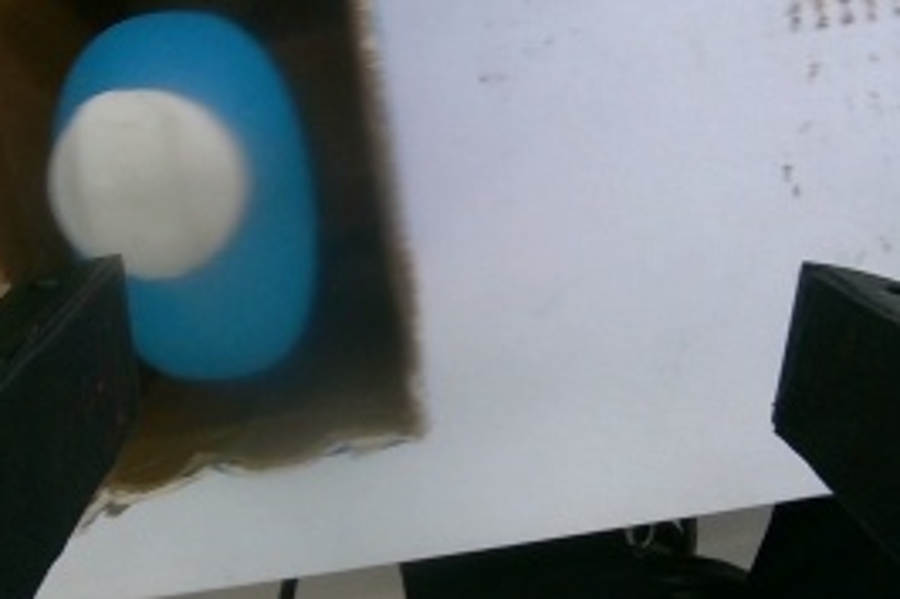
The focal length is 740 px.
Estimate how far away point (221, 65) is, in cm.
14.9
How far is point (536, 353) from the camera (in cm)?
35.2
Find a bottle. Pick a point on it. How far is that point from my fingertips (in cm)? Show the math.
Where the fingertips would meet: pixel (446, 284), depth ≈ 11.2 cm
Bottle: pixel (245, 255), depth ≈ 14.6 cm
Forward = object depth - fingertip depth = 14.6 - 11.2 = 3.4 cm
Right of the fingertips ≈ -3.7 cm
Down from the fingertips ≈ -0.4 cm
Straight-line distance = sqrt(forward^2 + right^2 + down^2) = sqrt(3.4^2 + (-3.7)^2 + (-0.4)^2) = 5.0 cm
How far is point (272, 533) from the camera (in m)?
0.351
